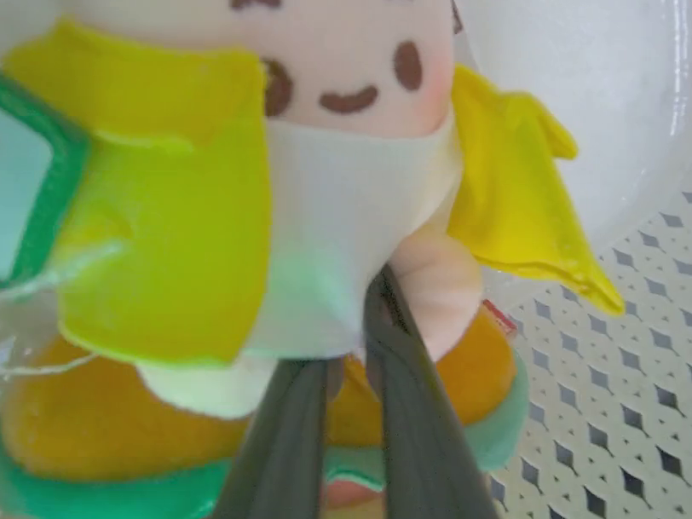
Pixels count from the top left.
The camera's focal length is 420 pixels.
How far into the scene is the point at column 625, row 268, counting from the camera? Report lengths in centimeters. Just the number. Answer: 15.6
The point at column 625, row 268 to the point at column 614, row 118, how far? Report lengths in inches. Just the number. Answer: 2.3
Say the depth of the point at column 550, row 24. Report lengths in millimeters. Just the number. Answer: 136
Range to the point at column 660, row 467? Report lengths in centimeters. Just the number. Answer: 12.0
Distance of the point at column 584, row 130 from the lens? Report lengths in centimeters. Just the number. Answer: 15.7
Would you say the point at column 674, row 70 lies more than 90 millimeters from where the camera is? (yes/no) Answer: Yes.
